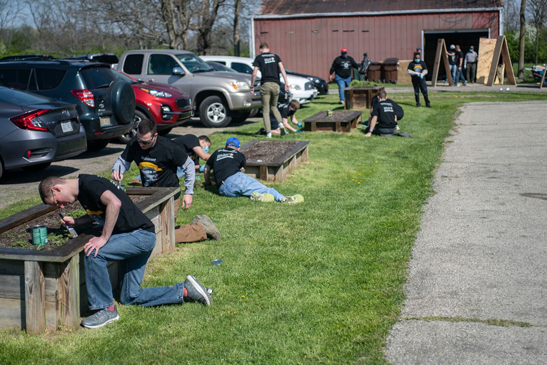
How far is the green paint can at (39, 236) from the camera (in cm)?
455.5
